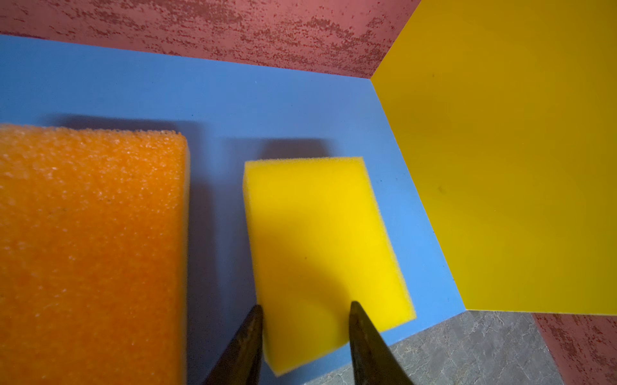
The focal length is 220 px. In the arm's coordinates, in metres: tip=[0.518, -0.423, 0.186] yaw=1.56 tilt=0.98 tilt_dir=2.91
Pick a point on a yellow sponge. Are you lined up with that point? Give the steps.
Yellow sponge: pixel (317, 240)
Spot straight below the gripper: (304, 316)
Offset right in the image ≈ 0.004 m
Offset up in the image ≈ 0.029 m
Image right, in the arm's axes = (cos(yaw), sin(yaw)) = (cos(1.56), sin(1.56)) = (0.011, 1.000)
Image up, in the arm's axes = (-sin(yaw), cos(yaw)) = (-1.000, 0.011)
Move = offset right · image right + offset up · image up = 0.004 · (0.011, 1.000) + 0.029 · (-1.000, 0.011) = (-0.029, 0.004) m
Target = tip + move = (0.518, -0.423) + (-0.029, 0.004) = (0.489, -0.419) m
Length of the move = √((-0.029)² + 0.004²) = 0.029 m
Lined up (within 0.02 m)? 0.029 ≥ 0.02, so no
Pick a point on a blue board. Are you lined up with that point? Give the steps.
Blue board: pixel (133, 93)
Spot straight below the gripper: (304, 316)
Offset right in the image ≈ -0.103 m
Offset up in the image ≈ 0.113 m
Image right, in the arm's axes = (cos(yaw), sin(yaw)) = (cos(1.56), sin(1.56)) = (0.011, 1.000)
Image up, in the arm's axes = (-sin(yaw), cos(yaw)) = (-1.000, 0.011)
Move = offset right · image right + offset up · image up = -0.103 · (0.011, 1.000) + 0.113 · (-1.000, 0.011) = (-0.114, -0.102) m
Target = tip + move = (0.518, -0.423) + (-0.114, -0.102) = (0.404, -0.525) m
Length of the move = √((-0.114)² + (-0.102)²) = 0.153 m
Lined up (within 0.02 m)? 0.153 ≥ 0.02, so no
